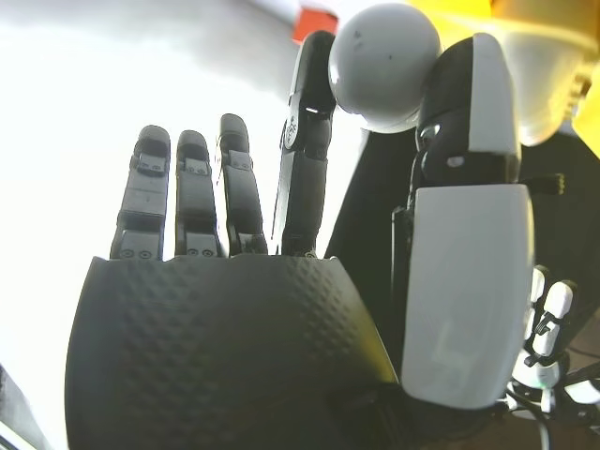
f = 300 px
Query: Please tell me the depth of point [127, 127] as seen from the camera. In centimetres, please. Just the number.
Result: 31.7
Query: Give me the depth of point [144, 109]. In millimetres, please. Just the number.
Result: 321
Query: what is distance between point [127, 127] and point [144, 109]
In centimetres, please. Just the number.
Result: 2.8
